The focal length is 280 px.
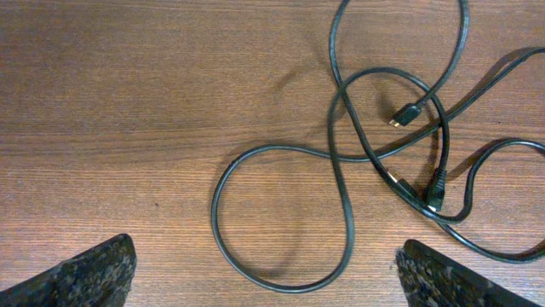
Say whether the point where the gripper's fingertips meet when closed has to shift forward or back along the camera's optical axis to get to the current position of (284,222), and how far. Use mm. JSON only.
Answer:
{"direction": "forward", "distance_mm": 148}

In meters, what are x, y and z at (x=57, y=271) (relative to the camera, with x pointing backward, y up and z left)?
(-0.066, -0.028, 0.052)

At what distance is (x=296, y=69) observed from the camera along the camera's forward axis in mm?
283

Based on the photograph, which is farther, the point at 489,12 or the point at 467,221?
the point at 489,12

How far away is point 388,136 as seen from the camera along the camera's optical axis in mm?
267

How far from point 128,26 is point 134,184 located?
0.560ft

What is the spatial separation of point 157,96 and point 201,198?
111mm

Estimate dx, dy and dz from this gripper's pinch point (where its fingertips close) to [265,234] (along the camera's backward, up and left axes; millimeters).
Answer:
(-145, -36, 6)

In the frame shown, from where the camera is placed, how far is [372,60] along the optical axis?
288mm

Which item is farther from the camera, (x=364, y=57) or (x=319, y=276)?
(x=364, y=57)

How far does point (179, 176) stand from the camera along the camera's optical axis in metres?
0.251

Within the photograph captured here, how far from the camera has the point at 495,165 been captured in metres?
0.261

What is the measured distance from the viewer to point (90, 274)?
0.070 m

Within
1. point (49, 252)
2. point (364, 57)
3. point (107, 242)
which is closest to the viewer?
point (107, 242)

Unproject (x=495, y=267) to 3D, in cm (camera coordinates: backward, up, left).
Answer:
(-23.7, -9.8, -19.3)

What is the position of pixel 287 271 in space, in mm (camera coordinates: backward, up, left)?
(-233, -99, -12)

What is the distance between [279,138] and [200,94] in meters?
0.090

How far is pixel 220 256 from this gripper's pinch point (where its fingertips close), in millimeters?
156

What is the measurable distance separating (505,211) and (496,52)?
0.170m

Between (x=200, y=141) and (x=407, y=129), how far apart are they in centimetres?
20.0

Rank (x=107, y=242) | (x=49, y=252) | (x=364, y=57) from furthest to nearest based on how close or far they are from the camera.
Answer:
(x=364, y=57)
(x=49, y=252)
(x=107, y=242)

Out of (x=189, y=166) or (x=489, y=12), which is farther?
(x=489, y=12)

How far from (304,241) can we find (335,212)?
0.037 m

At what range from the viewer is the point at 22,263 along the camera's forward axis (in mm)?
229

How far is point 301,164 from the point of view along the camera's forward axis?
10.12 inches

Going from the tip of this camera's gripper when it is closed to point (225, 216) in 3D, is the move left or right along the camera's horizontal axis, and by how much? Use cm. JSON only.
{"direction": "left", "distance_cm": 4.1}

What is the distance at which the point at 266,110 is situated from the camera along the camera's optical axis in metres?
0.270
